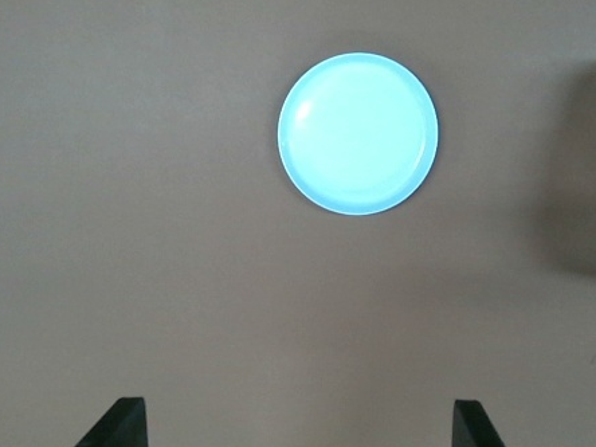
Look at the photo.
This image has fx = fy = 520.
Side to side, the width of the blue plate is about 7.3in.
